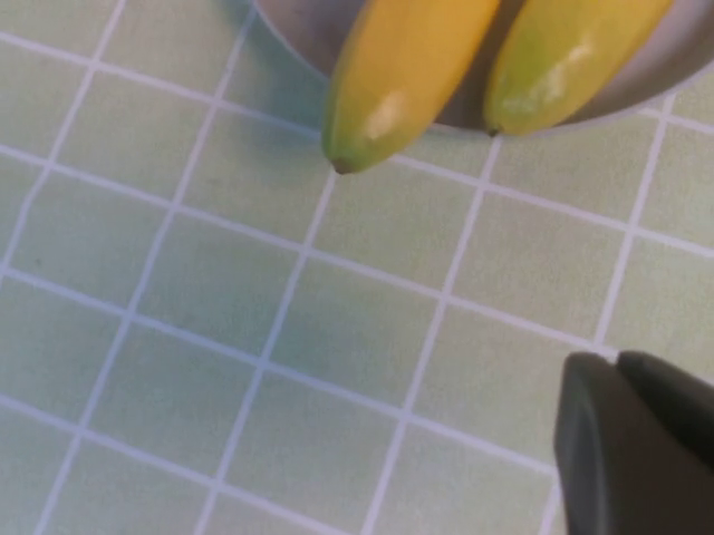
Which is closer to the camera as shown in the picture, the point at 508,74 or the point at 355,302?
the point at 508,74

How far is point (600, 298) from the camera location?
0.230 meters

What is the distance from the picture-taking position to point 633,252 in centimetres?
23.2

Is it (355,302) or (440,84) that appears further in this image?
(355,302)

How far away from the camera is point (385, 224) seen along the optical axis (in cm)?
23.6

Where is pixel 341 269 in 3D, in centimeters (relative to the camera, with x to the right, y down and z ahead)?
(-0.5, -0.4, 23.5)

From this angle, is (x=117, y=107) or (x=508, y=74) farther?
(x=117, y=107)

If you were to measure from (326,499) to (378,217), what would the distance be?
0.097 m

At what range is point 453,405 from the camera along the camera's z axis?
0.223 metres

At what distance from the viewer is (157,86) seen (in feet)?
0.833

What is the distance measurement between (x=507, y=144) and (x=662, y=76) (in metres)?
0.054

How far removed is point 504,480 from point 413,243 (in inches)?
3.30

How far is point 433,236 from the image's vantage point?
9.37 inches

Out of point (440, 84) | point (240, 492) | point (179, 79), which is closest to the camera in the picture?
point (440, 84)

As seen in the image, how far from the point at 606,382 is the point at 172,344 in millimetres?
167

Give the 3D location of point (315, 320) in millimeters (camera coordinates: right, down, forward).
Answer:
(-14, 13, 233)

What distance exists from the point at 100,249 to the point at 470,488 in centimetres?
15.3

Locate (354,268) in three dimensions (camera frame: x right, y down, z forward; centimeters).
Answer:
(0.0, -0.5, 23.4)

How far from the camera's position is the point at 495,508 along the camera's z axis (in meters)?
0.216

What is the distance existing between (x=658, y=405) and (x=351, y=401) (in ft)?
0.454

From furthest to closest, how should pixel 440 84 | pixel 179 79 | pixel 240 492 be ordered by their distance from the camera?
pixel 179 79 > pixel 240 492 > pixel 440 84

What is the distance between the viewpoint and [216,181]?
0.245 m

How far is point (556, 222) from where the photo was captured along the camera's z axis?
0.236 meters
